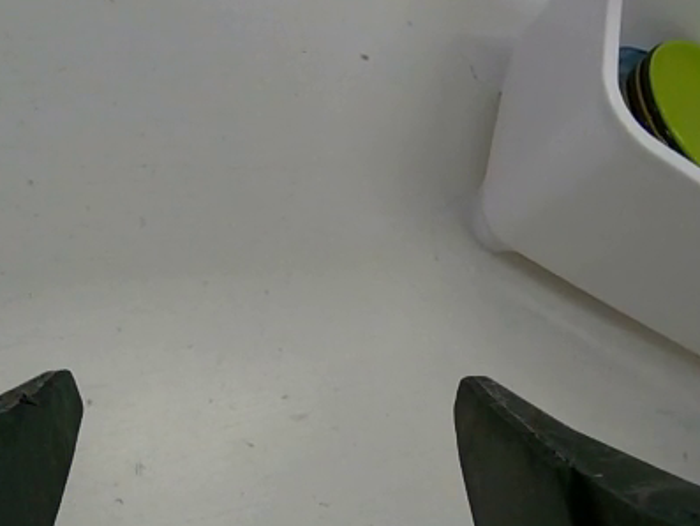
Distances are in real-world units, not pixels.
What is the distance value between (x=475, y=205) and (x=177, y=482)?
0.321 meters

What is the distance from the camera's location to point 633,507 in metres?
0.078

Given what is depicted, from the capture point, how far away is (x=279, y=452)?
0.401 meters

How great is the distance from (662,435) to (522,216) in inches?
8.43

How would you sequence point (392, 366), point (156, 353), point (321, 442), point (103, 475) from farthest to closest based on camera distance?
point (392, 366) > point (321, 442) > point (156, 353) > point (103, 475)

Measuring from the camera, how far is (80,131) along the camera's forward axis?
429 millimetres

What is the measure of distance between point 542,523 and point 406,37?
0.560m

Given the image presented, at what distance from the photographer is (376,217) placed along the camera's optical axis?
512mm

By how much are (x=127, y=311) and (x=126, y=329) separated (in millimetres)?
11

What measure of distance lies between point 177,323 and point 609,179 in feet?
0.896

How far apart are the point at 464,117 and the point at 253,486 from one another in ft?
1.189

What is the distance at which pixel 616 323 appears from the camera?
0.582 m

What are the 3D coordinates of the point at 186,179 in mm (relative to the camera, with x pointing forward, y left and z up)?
(451, 108, 54)

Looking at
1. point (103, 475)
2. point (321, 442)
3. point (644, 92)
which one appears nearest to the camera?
point (103, 475)

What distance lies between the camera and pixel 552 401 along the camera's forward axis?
0.516 m

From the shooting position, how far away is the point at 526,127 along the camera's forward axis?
1.680ft

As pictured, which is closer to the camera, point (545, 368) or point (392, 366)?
point (392, 366)

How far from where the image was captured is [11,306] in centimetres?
36.4

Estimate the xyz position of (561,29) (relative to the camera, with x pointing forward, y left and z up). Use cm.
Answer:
(51.7, -14.9, 16.5)

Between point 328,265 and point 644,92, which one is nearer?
point 328,265

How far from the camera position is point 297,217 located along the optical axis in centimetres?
47.9

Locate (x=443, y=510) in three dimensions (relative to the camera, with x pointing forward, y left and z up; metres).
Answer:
(0.435, -0.059, -0.157)

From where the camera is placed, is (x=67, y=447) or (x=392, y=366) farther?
(x=392, y=366)
